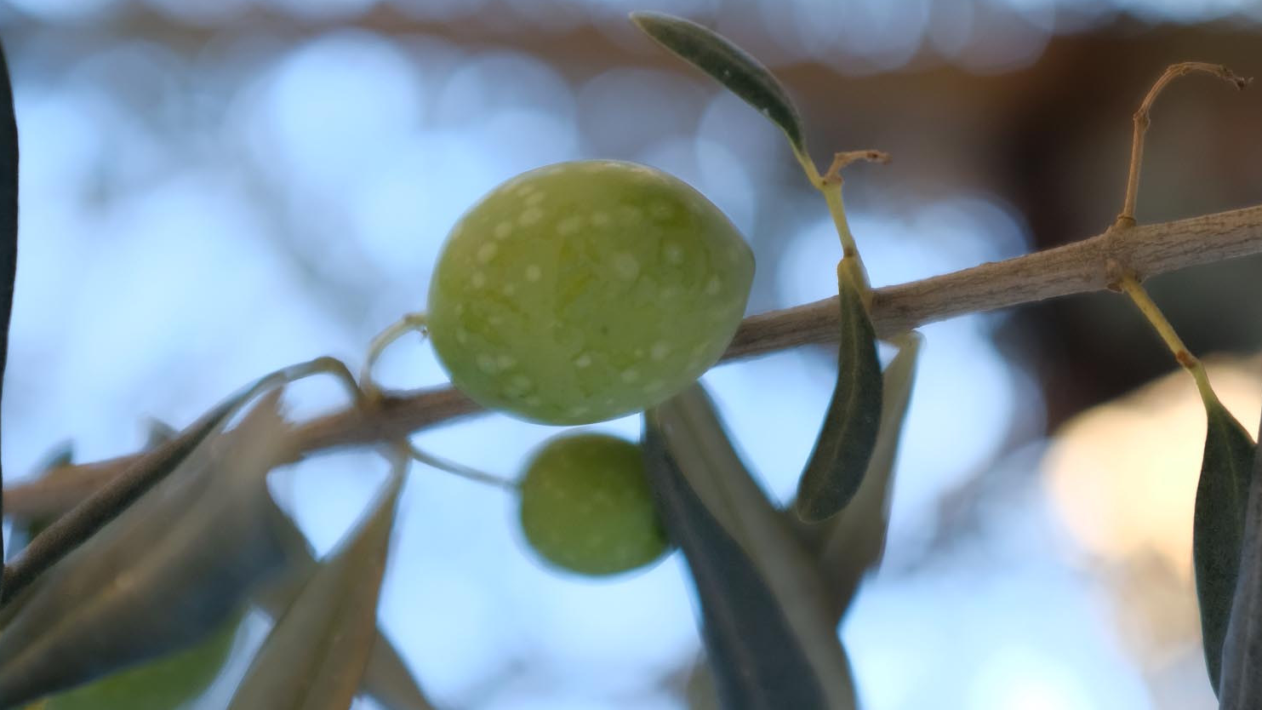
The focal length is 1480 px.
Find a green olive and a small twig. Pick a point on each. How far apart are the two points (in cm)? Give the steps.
Green olive: at (586, 293), depth: about 10.9 cm
Small twig: at (1144, 129), depth: about 12.5 cm
Difference across the image: about 4.9 cm
Depth difference = 12.5 - 10.9 = 1.6 cm
Distance = sqrt(difference across the image^2 + depth difference^2) = sqrt(4.9^2 + 1.6^2) = 5.2 cm
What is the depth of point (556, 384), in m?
0.112
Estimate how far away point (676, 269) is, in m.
0.110
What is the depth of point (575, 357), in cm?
11.0
